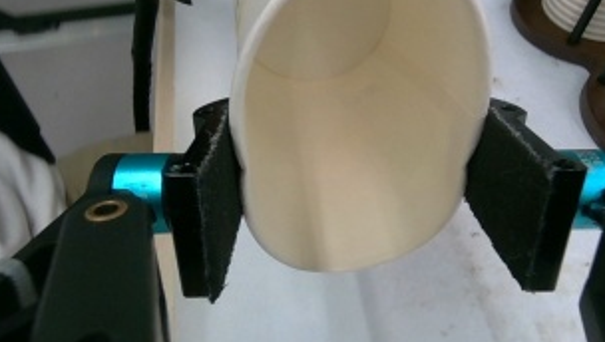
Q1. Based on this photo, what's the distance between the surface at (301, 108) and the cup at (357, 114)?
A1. Roughly 20 mm in a straight line.

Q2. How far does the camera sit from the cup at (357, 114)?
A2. It's 149 mm away.

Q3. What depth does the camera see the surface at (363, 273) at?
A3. Roughly 212 mm.

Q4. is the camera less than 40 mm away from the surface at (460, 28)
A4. No

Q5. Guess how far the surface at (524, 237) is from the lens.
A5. The surface at (524, 237) sits about 86 mm away.

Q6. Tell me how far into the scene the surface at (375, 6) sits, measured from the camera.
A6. Estimated at 141 mm.

